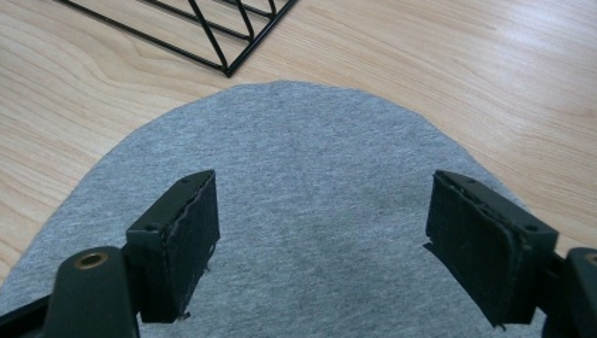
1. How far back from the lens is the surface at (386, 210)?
~0.155 m.
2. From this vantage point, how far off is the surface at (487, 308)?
~0.073 m.
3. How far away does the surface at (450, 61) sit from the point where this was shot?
~0.223 m.
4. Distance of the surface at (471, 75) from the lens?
~0.217 m.
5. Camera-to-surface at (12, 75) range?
~0.178 m.
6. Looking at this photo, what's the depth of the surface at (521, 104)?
~0.208 m.
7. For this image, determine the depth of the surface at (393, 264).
~0.142 m.
